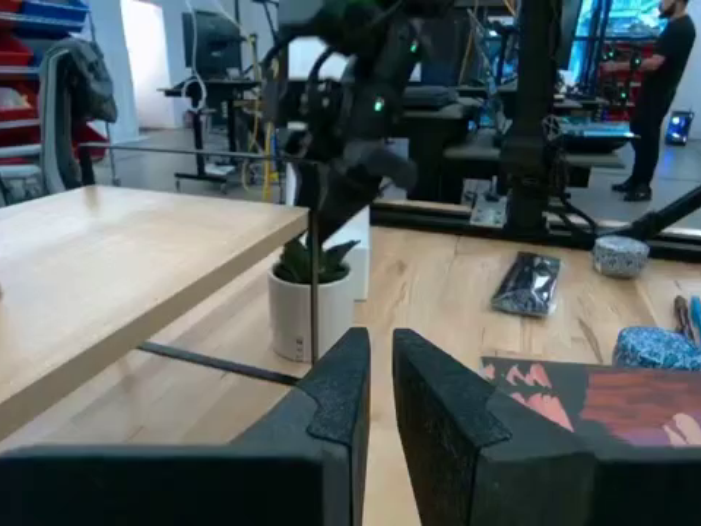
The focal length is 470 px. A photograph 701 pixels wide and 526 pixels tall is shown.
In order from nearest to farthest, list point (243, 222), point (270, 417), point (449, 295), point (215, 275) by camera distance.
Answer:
1. point (270, 417)
2. point (215, 275)
3. point (243, 222)
4. point (449, 295)

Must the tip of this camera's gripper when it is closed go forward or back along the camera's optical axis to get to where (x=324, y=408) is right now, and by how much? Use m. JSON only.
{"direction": "back", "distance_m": 0.043}

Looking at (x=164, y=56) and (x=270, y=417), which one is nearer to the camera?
(x=270, y=417)

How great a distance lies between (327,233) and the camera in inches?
16.40

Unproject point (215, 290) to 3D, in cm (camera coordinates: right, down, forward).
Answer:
(-6.8, 1.4, 23.5)

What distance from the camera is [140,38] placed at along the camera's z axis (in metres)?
4.08

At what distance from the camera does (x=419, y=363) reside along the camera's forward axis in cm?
8.5

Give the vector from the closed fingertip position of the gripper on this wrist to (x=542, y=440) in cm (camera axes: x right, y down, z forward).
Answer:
(1.6, 0.2, -5.1)

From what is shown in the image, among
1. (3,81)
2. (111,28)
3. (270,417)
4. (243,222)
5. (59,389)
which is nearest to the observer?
(270,417)

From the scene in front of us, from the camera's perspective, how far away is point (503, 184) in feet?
2.35

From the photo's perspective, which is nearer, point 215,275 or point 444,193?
point 215,275

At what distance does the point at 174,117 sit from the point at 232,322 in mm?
4381

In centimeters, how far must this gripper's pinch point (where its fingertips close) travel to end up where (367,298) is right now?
41.7

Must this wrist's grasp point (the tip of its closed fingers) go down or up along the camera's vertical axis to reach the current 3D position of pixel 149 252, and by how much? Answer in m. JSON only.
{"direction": "up", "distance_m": 0.026}

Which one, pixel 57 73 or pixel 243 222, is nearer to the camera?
pixel 243 222

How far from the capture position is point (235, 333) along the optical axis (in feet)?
1.47

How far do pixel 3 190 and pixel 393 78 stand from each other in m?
1.66

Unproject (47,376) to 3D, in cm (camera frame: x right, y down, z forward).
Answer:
(-10.0, 3.7, 15.2)

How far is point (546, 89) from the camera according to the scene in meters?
0.62

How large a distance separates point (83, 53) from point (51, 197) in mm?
1625

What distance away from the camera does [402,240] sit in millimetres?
710

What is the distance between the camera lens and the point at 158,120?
4.31 meters

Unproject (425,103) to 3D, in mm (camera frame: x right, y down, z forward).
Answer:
(176, -376, 1119)

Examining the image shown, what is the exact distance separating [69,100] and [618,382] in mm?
1970

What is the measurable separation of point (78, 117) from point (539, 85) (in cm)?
182.4

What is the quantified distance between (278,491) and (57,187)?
1.91 m

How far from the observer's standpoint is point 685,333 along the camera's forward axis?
467 mm
